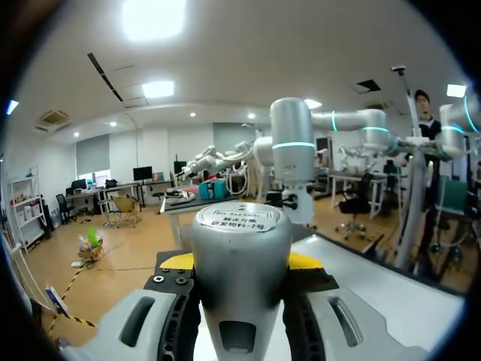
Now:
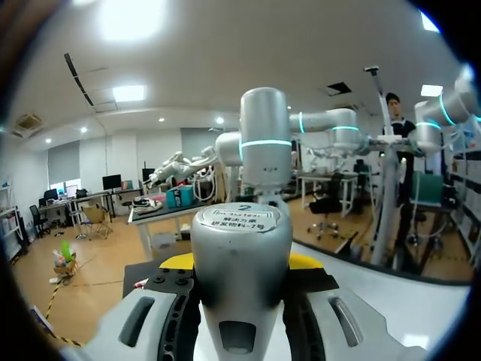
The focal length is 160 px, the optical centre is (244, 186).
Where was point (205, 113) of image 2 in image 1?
[237, 109]
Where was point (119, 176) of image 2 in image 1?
[150, 168]
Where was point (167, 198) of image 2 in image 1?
[200, 190]
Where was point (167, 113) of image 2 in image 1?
[198, 108]
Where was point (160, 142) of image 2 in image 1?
[192, 136]
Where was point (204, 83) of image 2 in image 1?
[235, 79]
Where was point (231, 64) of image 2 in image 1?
[261, 60]
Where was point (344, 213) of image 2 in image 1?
[372, 215]
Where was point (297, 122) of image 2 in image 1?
[329, 121]
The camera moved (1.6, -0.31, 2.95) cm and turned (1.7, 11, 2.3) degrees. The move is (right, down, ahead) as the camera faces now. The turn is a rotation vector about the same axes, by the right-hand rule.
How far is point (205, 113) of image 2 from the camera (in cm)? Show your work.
Match in image 1: (237, 109)
Lens distortion: too large to triangulate
Depth ≈ 376.9 cm
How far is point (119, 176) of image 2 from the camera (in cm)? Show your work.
Match in image 1: (150, 168)
Lens distortion: too large to triangulate
Depth ≈ 329.4 cm
